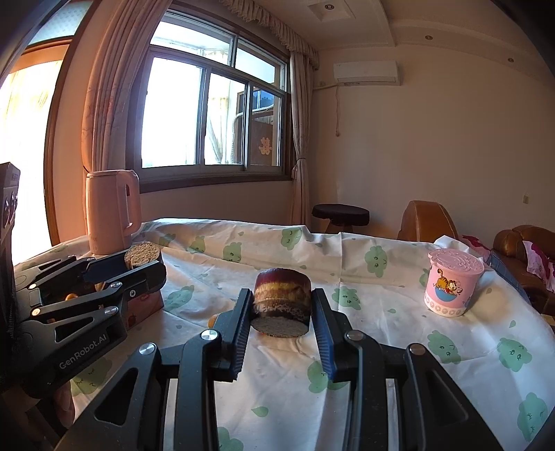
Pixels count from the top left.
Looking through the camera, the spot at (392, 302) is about 29.0 centimetres away.
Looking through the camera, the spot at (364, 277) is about 35.3 centimetres away.
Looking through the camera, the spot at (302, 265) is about 38.6 centimetres away.
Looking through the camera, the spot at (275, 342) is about 22.0 centimetres away.
